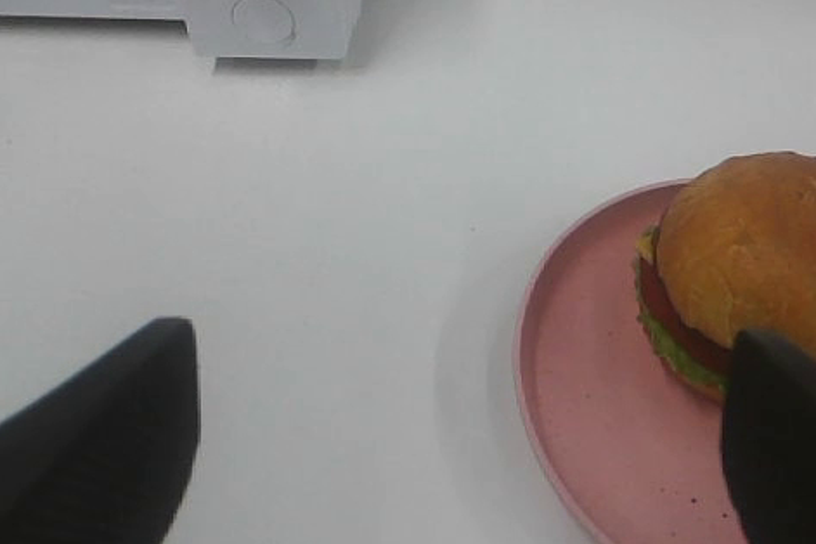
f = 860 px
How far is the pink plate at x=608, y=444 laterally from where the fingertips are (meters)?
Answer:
Right by 0.060 meters.
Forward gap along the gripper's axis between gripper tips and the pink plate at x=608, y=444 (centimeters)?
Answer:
18.7 centimeters.
